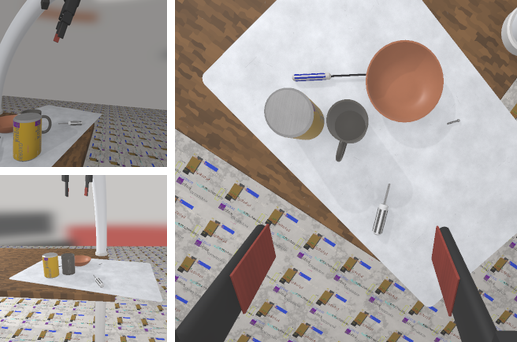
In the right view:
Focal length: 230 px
Measure the sideways offset of the screwdriver seen at (x=380, y=216) from the jaws.
[a] 0.023 m to the right
[b] 0.023 m to the left
=> [a] 0.023 m to the right
Say how far the tool tip is from the mug.
[a] 0.770 m
[b] 0.176 m
[c] 0.369 m
=> [c] 0.369 m
How far are the fingers' ends from the can?
[a] 0.285 m
[b] 2.824 m
[c] 1.314 m
[d] 0.612 m
=> [a] 0.285 m
What's the forward offset of the bowl from the fingertips along the tool axis?
[a] 0.188 m
[b] 0.396 m
=> [b] 0.396 m
